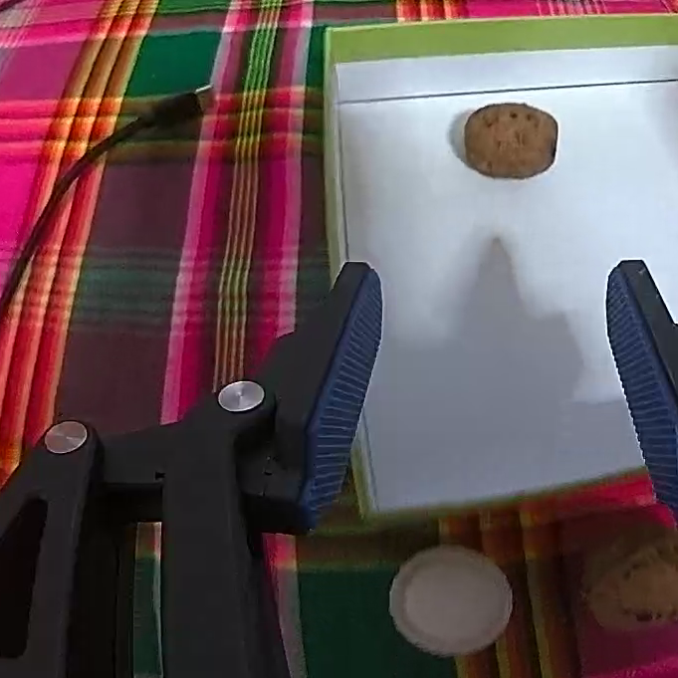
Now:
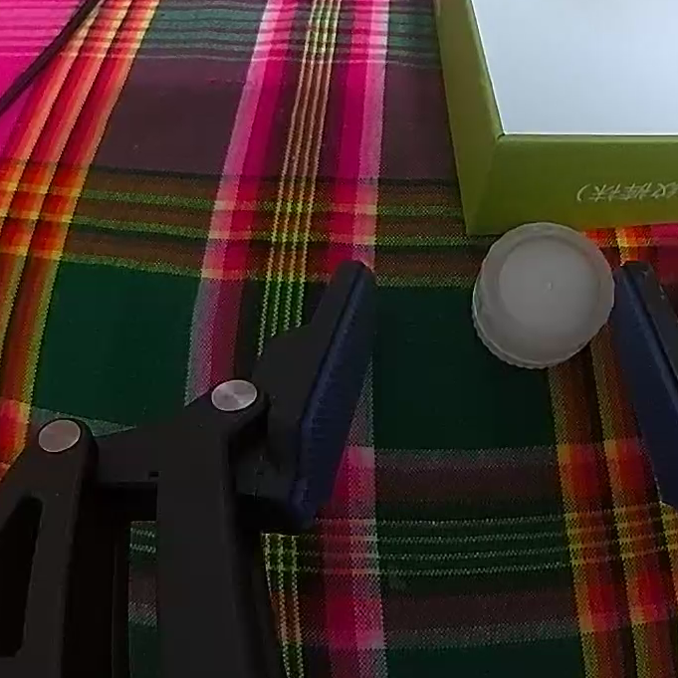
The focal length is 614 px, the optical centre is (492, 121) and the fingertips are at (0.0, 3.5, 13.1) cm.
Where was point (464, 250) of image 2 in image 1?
[376, 539]
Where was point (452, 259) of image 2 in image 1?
[366, 547]
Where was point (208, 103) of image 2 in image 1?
[135, 387]
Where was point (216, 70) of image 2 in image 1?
[139, 347]
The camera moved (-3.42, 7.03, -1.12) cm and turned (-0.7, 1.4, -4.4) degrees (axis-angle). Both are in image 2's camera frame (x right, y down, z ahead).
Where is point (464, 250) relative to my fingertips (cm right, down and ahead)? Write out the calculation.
Match in image 1: (376, 539)
Lens distortion: too large to triangulate
Depth by eye: about 13.8 cm
Right of the camera = (x - centre x) * depth / focal length = (464 - 492) * 13.8 / 614 = -0.6 cm
Down from the camera = (y - centre y) * depth / focal length = (250 - 121) * 13.8 / 614 = 2.9 cm
From the fingertips = (right, down, depth) - fingertips = (-0.6, 2.9, 13.8) - (0.0, 3.5, 13.1) = (-0.6, -0.6, 0.7) cm
Between the fingers? maybe
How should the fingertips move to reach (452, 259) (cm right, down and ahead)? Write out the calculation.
Match in image 1: (366, 547)
Lens distortion: too large to triangulate
Depth by eye: about 13.6 cm
Right of the camera = (x - centre x) * depth / focal length = (452 - 492) * 13.6 / 614 = -0.9 cm
Down from the camera = (y - centre y) * depth / focal length = (259 - 121) * 13.6 / 614 = 3.1 cm
From the fingertips = (right, down, depth) - fingertips = (-0.9, 3.1, 13.6) - (0.0, 3.5, 13.1) = (-0.9, -0.4, 0.5) cm
Between the fingers? maybe
